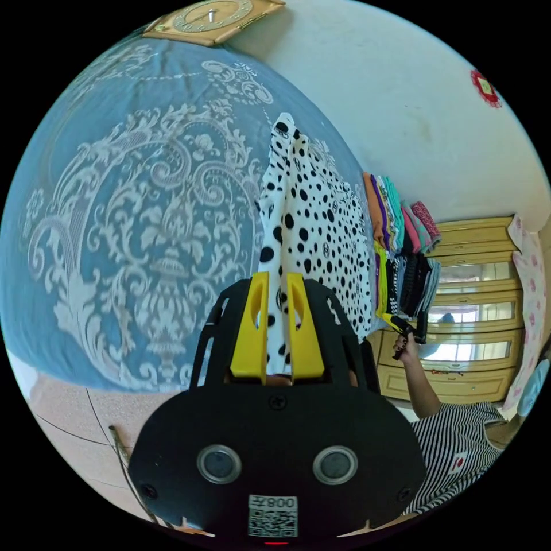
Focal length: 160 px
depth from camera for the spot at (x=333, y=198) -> About 0.588 metres.
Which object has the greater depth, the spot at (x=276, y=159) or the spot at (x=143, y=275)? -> The spot at (x=276, y=159), it's more distant.
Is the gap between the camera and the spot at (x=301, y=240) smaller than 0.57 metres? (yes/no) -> Yes.
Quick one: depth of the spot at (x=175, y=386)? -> Depth: 0.208 metres.
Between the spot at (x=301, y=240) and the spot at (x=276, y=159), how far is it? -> They're about 0.236 metres apart.
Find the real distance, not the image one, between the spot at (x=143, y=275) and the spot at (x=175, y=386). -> They're about 0.192 metres apart.
